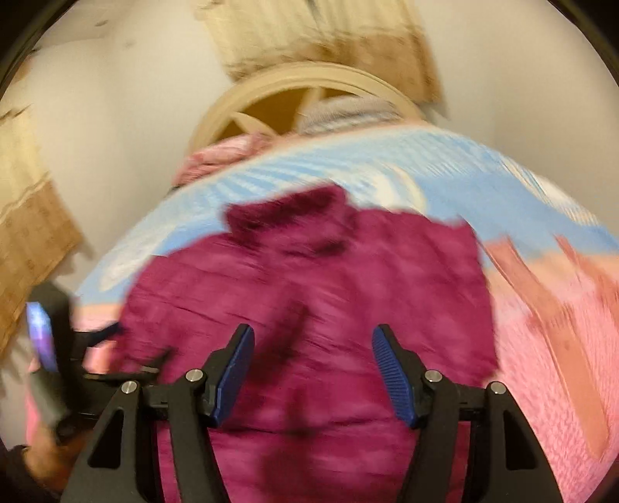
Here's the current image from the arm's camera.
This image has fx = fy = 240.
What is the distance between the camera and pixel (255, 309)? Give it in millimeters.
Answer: 228 mm.
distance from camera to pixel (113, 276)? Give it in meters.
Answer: Around 0.499 m.
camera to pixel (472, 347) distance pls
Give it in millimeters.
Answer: I'd say 130 mm.
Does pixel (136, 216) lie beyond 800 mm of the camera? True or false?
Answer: True
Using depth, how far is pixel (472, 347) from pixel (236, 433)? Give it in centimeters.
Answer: Roughly 17.6 cm in a straight line.
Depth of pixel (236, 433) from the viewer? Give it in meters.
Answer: It's about 0.133 m away.
